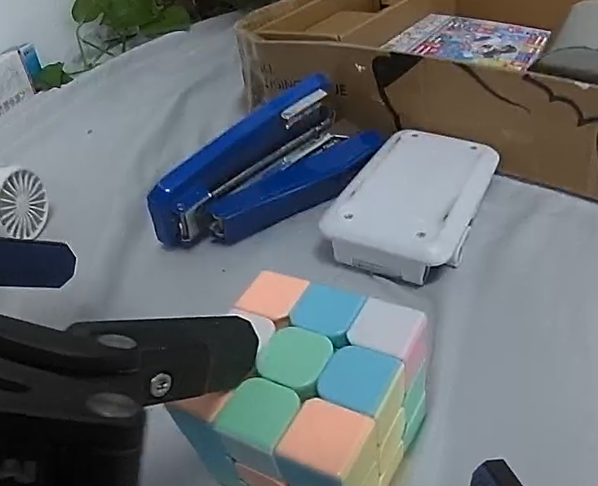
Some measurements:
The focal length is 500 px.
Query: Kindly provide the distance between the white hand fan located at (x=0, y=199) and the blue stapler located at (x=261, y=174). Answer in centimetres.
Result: Best guess: 17.7 centimeters.
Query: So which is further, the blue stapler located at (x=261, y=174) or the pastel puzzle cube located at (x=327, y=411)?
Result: The blue stapler sits farther back.
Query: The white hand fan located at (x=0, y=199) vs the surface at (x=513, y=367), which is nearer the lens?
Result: The surface at (x=513, y=367) sits closer.
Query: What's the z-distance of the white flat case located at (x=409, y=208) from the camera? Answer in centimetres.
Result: I'd estimate 23.5 centimeters.
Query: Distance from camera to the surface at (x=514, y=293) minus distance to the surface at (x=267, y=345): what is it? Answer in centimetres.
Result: The surface at (x=514, y=293) is 7.7 centimeters farther back.
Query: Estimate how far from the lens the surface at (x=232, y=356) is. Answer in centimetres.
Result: Maybe 11.5 centimeters.
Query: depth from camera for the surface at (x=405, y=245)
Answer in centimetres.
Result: The camera is 21.8 centimeters from the surface at (x=405, y=245).
